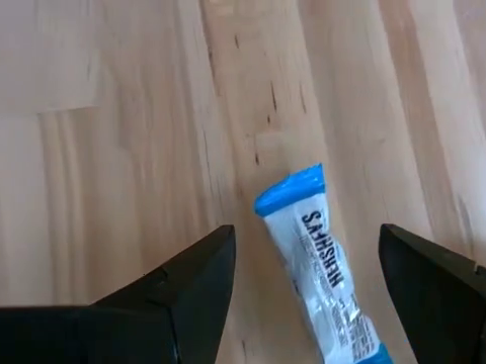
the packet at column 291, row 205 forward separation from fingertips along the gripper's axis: 0.8 inches
